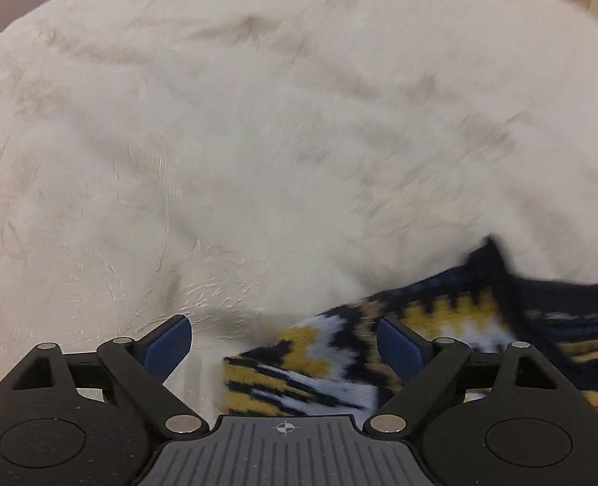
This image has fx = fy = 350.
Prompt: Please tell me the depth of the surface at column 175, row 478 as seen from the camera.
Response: 4.5 cm

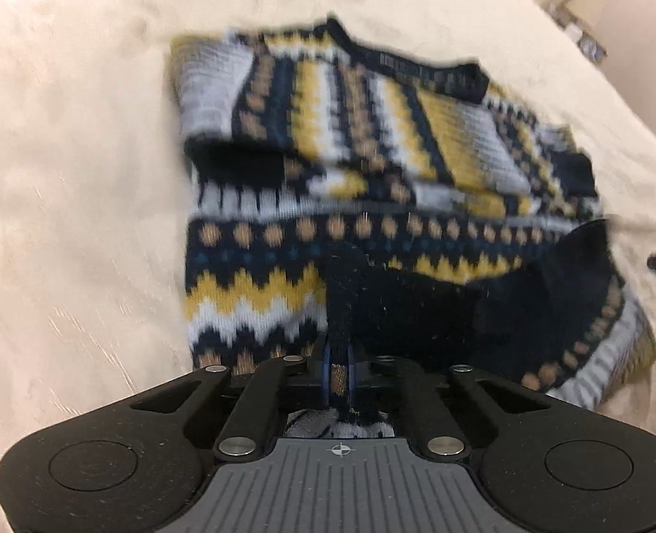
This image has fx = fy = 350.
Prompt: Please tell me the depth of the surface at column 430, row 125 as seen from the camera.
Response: 24.3 cm

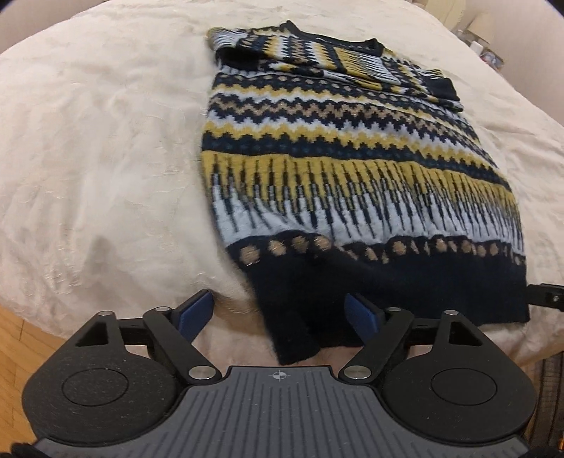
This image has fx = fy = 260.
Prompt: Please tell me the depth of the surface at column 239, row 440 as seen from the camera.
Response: 4.0 cm

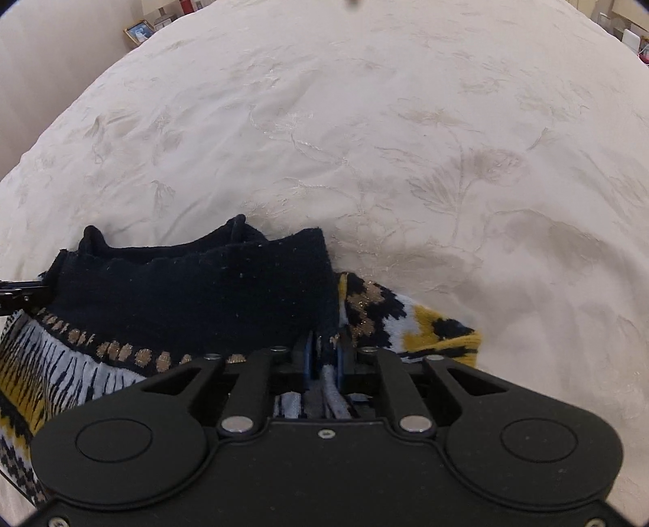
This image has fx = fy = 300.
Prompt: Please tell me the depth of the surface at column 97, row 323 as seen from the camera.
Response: 16.0 cm

